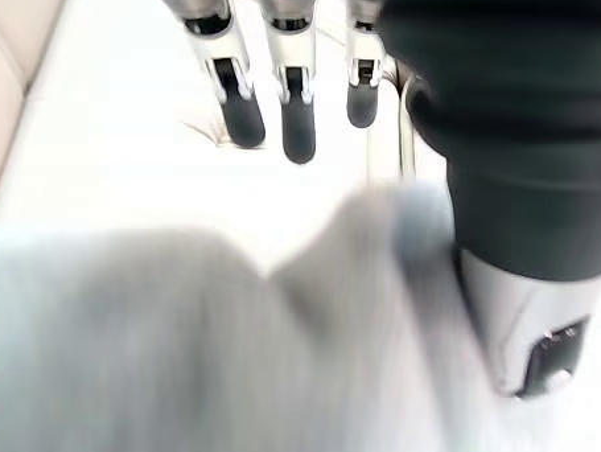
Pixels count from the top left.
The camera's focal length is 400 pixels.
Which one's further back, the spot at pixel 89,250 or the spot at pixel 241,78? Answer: The spot at pixel 241,78.
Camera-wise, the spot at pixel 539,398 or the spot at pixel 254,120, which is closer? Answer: The spot at pixel 539,398.
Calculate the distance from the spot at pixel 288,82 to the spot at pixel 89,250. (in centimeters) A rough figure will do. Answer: Around 11cm.
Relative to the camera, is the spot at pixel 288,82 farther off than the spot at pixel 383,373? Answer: Yep.
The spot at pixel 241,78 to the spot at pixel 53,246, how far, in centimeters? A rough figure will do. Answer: Around 9cm.
